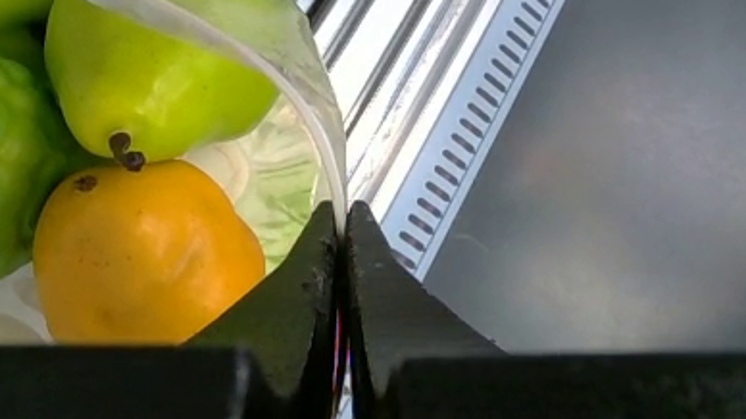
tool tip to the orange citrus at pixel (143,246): 6.4 cm.
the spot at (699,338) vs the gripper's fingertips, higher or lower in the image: Lower.
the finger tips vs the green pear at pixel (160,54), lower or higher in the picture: Lower.
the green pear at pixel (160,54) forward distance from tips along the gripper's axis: 6.0 cm.
